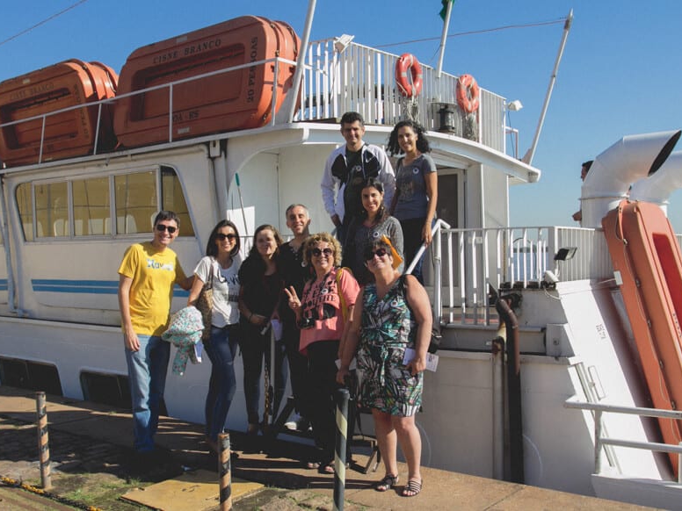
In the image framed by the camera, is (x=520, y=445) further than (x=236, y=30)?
No

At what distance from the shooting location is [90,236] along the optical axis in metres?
9.08

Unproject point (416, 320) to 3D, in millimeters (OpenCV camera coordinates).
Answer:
(517, 445, 4686)

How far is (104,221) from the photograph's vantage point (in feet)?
29.3

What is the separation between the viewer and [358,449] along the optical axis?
20.2 feet

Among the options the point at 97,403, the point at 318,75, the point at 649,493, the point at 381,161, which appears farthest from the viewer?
the point at 97,403

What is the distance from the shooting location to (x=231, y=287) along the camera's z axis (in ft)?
19.9

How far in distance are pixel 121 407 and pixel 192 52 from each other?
4.48 meters

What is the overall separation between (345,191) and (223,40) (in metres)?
2.85

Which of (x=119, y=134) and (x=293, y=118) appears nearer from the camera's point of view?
(x=293, y=118)

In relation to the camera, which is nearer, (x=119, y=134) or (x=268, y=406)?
(x=268, y=406)

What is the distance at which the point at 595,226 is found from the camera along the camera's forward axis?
774 cm

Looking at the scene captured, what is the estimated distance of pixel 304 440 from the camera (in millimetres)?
6379

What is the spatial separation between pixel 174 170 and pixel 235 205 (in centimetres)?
98

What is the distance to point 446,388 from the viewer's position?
6008 millimetres

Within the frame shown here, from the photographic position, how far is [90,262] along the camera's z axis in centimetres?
906

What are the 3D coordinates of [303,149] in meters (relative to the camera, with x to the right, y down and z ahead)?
(-0.47, -1.32, 8.45)

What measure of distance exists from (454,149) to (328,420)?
443 cm

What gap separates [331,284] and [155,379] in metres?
1.81

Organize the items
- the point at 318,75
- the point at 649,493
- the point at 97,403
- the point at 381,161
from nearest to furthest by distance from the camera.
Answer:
the point at 649,493, the point at 381,161, the point at 318,75, the point at 97,403

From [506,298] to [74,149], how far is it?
6.31 m

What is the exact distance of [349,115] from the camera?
585 centimetres

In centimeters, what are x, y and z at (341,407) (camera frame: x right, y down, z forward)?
(0, 87, 386)
